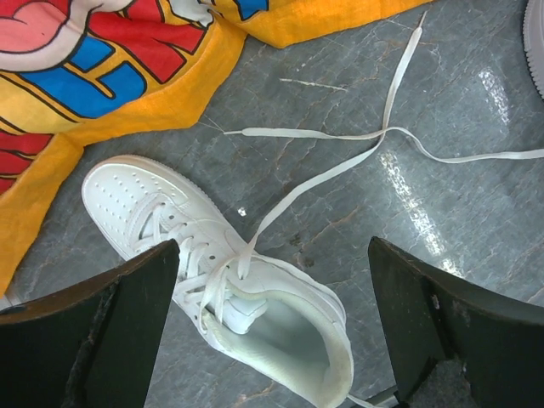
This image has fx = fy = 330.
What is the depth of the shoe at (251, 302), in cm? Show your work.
True size ≈ 27.1 cm
Endpoints: (87, 175), (352, 381)
Size in the image = √((352 - 87)² + (381 - 175)²) = 336 px
Distance from the camera = focal length × true size / size in the image = 330 × 27.1 / 336 = 26.6 cm
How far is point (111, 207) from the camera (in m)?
0.283
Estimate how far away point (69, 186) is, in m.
0.338
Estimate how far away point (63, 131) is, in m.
0.256
